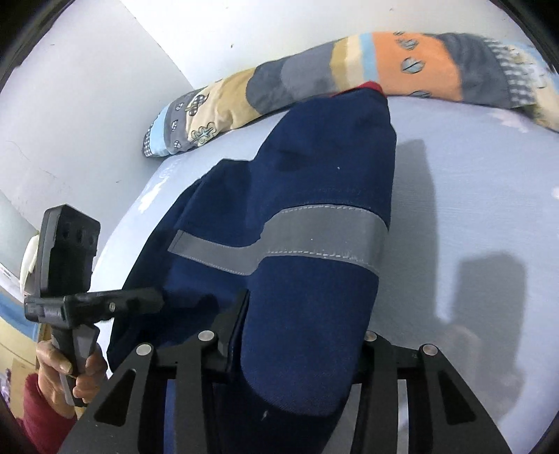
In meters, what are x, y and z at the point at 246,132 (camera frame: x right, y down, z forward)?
(-0.100, -0.292, 0.538)

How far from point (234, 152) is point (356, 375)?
1.703 feet

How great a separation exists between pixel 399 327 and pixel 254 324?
12.8 centimetres

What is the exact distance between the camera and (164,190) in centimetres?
59.7

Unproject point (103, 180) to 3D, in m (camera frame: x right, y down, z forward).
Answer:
(-0.745, -0.241, 0.642)

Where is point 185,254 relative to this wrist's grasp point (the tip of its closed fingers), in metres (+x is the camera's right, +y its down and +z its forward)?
(-0.089, -0.022, 0.051)

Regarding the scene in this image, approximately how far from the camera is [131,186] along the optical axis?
761 mm

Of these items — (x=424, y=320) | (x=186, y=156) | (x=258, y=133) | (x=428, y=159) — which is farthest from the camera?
(x=186, y=156)

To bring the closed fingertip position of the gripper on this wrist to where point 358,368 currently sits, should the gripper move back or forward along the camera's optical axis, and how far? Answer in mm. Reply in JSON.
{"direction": "back", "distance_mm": 63}

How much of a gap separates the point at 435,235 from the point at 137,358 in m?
0.24

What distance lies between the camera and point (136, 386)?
0.05 metres

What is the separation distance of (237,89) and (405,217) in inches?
21.88

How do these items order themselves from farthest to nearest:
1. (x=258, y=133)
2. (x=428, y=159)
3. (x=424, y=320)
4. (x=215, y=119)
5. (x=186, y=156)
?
(x=186, y=156) > (x=215, y=119) > (x=258, y=133) > (x=428, y=159) > (x=424, y=320)

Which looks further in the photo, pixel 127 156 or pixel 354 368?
pixel 127 156

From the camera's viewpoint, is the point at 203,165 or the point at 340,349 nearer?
the point at 340,349

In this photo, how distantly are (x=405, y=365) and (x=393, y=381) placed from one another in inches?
0.57

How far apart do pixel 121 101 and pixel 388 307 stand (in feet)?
3.89

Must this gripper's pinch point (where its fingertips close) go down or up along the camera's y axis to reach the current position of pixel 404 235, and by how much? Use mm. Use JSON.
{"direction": "up", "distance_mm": 40}

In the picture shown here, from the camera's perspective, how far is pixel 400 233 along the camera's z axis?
0.19m

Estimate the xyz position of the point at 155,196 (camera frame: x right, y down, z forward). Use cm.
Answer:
(-41.2, -13.6, 60.7)

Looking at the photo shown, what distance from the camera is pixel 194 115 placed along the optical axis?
58.8 cm

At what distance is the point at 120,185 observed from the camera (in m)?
0.71

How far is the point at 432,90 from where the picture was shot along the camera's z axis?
289mm

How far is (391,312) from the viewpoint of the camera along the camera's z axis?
155 millimetres

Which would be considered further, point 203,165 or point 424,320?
point 203,165

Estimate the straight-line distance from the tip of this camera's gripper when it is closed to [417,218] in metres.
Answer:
0.16

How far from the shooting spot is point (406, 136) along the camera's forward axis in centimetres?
26.9
